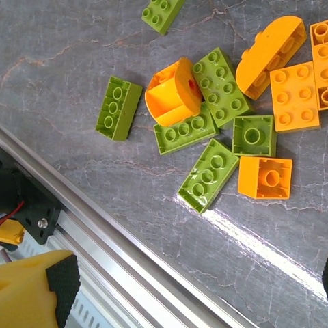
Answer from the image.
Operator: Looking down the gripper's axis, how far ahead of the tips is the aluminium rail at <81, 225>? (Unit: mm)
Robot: 204
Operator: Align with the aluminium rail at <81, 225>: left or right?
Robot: left
